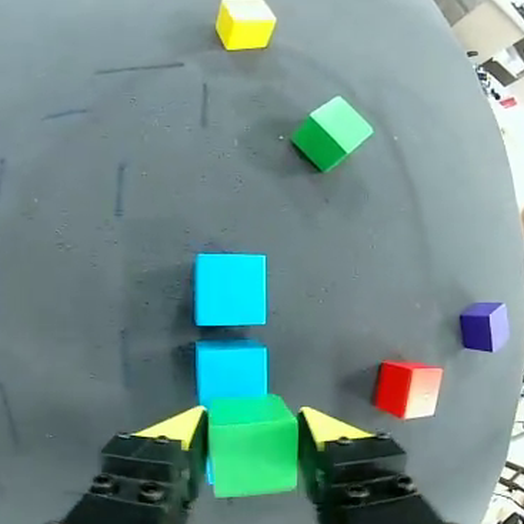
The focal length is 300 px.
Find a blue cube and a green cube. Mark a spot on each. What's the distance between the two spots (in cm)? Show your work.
Blue cube: pixel (230, 280), depth ≈ 12.6 cm
Green cube: pixel (331, 133), depth ≈ 13.8 cm
Gap in the image plane ≈ 9.5 cm
Depth gap = 13.8 - 12.6 = 1.2 cm
Distance = √(gap in the image plane² + depth gap²) = √(9.5² + 1.2²) = 9.6 cm
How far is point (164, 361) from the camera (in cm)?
14.7
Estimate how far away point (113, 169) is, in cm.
14.2
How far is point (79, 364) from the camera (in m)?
0.14
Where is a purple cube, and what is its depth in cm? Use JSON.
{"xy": [484, 320], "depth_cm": 17.2}
